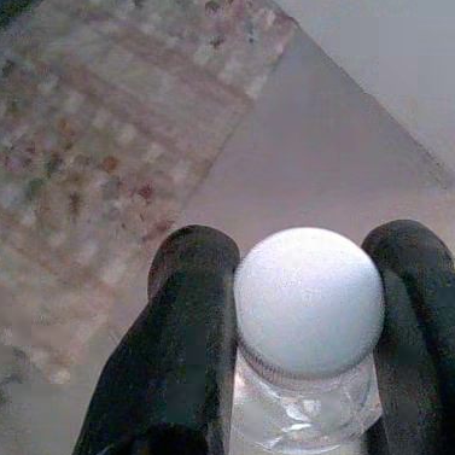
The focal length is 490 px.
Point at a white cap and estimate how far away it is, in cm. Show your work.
Position in the image: (307, 286)
Edges: (308, 228), (308, 377)
Apparent size = 377 - 228 = 149 px
Actual size ~ 2.7 cm
Distance from the camera = focal length * actual size / apparent size = 490 * 2.7 / 149 = 8.9 cm
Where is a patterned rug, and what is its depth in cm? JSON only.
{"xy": [54, 186], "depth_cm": 70.3}
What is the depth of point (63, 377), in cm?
66.4
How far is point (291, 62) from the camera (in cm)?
70.0
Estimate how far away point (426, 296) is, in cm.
7.3
